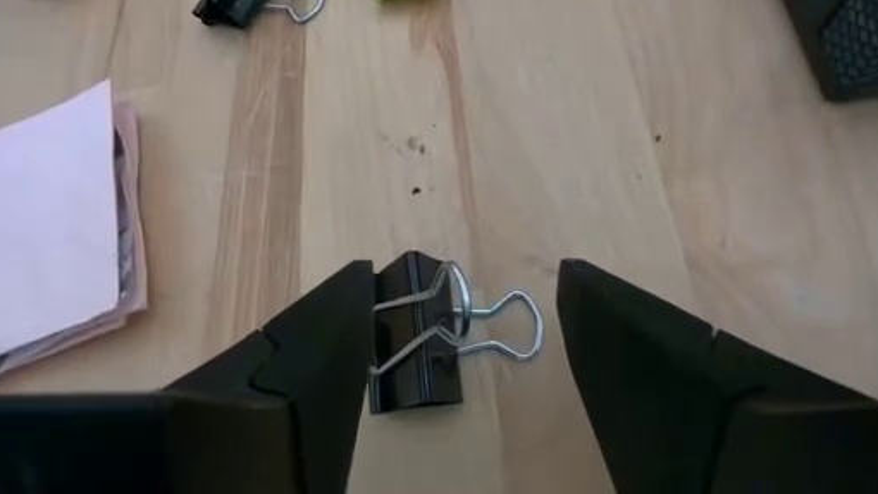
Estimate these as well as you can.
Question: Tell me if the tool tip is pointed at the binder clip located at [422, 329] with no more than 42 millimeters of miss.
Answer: yes

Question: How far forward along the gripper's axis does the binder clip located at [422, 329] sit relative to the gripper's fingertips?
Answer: Approximately 1.5 centimeters.

